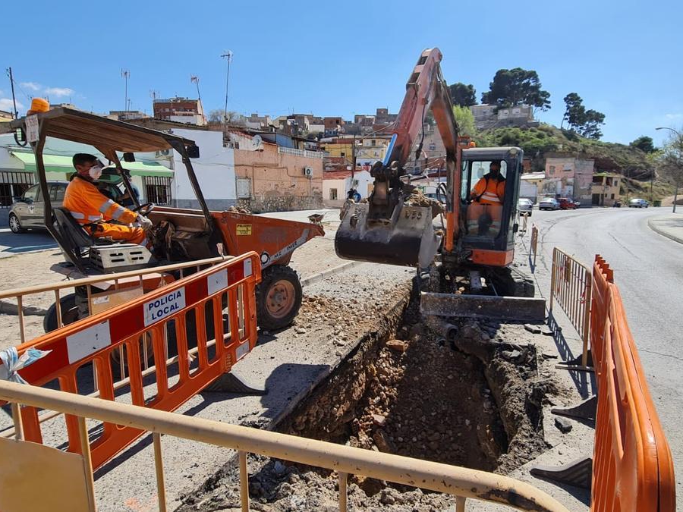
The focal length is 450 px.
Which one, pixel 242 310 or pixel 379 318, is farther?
pixel 379 318

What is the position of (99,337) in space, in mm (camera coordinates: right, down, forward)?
(-1417, 481, 2756)

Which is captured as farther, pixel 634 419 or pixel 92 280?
pixel 92 280

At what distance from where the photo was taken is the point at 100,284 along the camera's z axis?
4183mm

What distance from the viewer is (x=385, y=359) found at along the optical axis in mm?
6081

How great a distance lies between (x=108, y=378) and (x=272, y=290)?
297cm

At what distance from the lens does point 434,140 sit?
7.32m

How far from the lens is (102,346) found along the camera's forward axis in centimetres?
278

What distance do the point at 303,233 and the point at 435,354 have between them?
246cm

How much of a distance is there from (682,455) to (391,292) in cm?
509

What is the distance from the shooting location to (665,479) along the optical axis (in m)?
1.10

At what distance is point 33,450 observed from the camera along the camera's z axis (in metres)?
1.85

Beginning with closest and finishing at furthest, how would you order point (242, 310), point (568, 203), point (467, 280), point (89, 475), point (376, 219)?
point (89, 475)
point (242, 310)
point (376, 219)
point (467, 280)
point (568, 203)

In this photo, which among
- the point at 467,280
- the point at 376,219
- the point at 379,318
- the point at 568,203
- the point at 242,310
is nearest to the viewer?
the point at 242,310

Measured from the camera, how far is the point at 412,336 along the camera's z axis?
22.4 ft

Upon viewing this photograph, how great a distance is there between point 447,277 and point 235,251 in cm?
409

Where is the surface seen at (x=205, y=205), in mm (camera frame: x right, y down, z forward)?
(-1556, -578, 5311)

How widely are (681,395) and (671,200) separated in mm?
76770

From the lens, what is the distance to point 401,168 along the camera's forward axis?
16.5ft

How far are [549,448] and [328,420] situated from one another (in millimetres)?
2154

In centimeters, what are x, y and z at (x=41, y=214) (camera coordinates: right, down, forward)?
(-953, -134, 1503)

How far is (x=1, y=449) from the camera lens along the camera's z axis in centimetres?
189
